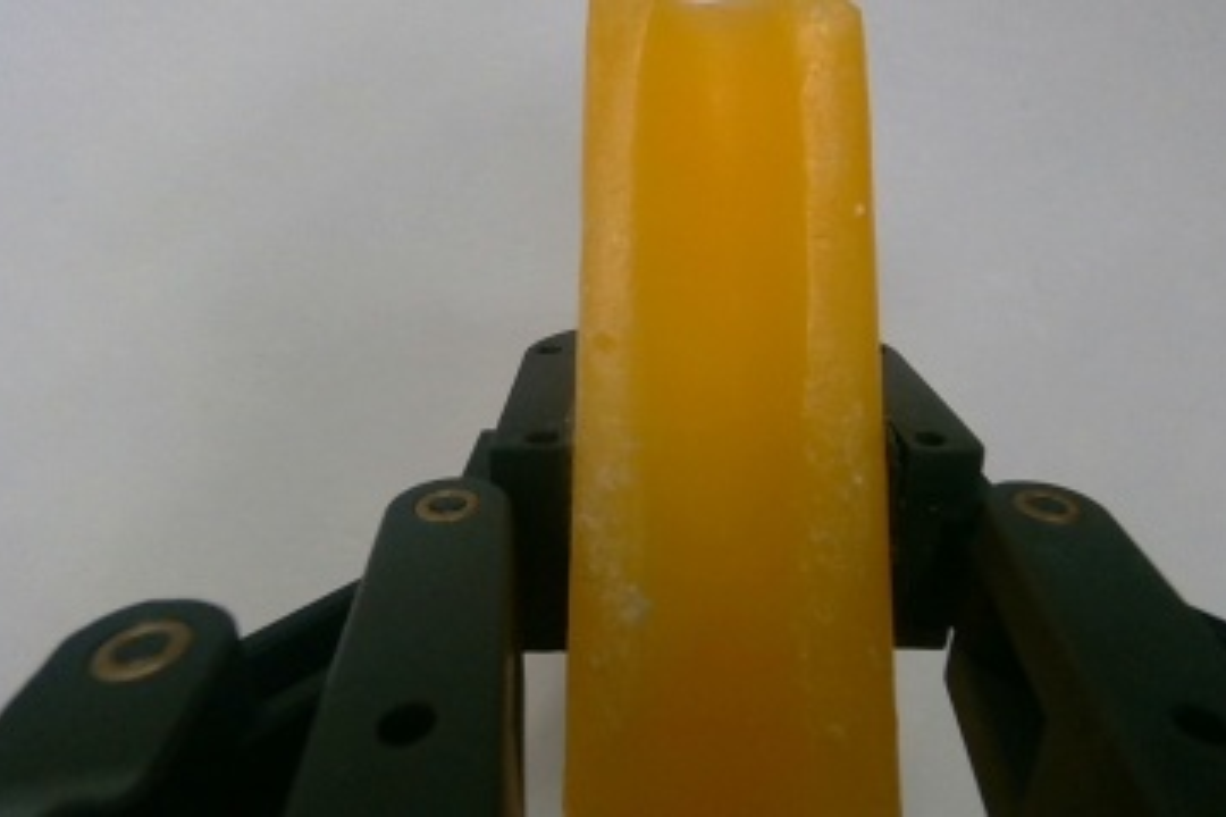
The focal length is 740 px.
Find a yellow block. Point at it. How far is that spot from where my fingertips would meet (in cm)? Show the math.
Where the fingertips would meet: pixel (690, 376), depth ~ 10.8 cm
Yellow block: pixel (730, 638), depth ~ 7.3 cm
Ahead = object depth - fingertip depth = 7.3 - 10.8 = -3.5 cm
Right of the fingertips ~ 0.2 cm
Down from the fingertips ~ 2.7 cm
Straight-line distance = sqrt(ahead**2 + right**2 + down**2) = sqrt((-3.5)**2 + 0.2**2 + 2.7**2) = 4.4 cm
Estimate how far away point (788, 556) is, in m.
0.075
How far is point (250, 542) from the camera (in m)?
0.159
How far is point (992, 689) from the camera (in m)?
0.074
